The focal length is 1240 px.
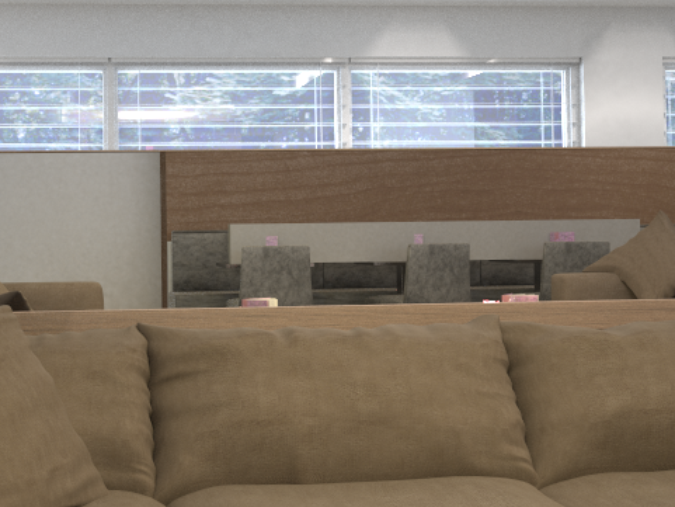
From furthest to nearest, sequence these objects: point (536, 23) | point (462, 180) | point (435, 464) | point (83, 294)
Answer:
point (536, 23) → point (462, 180) → point (83, 294) → point (435, 464)

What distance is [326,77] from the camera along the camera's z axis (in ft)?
30.6

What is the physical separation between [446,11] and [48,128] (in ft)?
10.1

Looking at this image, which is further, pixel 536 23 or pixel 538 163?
pixel 536 23

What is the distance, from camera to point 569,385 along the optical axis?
7.66 ft

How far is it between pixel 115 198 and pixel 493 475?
90 cm

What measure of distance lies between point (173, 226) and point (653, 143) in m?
7.74

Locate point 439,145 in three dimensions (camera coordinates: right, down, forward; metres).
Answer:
(0.76, -0.82, 9.52)

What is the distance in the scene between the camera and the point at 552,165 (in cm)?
266

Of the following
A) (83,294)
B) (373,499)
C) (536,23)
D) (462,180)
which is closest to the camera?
(373,499)

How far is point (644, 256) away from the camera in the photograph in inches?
107

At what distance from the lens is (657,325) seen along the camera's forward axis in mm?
2472

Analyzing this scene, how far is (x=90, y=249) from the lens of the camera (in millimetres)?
2455

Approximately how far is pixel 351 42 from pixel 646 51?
2267 millimetres

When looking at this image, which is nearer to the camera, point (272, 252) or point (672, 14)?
point (272, 252)

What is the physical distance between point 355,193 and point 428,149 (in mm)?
178

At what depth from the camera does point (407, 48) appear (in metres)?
9.28

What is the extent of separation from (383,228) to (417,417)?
1.62ft

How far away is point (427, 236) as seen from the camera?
2.60 m

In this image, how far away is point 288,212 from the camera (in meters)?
2.54

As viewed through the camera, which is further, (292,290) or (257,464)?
(292,290)

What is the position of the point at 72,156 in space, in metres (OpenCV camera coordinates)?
(-0.53, -0.19, 2.44)

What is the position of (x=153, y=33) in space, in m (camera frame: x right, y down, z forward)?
(-1.33, -1.60, 8.87)
